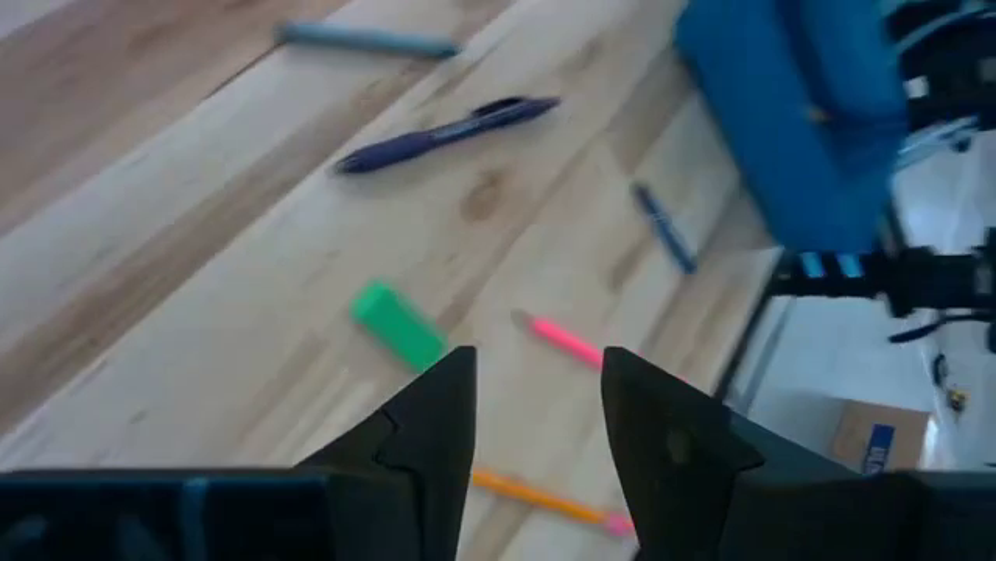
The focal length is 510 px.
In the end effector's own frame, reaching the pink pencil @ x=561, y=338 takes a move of 2.4 cm to the right, 7.6 cm down and 17.3 cm forward.
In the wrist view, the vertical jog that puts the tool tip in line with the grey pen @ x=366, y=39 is 8.2 cm up.
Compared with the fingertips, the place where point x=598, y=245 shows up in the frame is higher.
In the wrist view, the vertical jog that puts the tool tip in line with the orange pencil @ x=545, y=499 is 16.1 cm down.
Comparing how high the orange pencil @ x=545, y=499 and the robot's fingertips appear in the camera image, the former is lower.
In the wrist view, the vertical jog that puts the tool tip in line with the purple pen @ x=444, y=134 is 4.0 cm up.
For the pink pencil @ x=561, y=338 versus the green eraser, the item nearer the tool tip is the green eraser.
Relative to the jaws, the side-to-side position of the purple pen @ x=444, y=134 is 3.9 cm to the left.
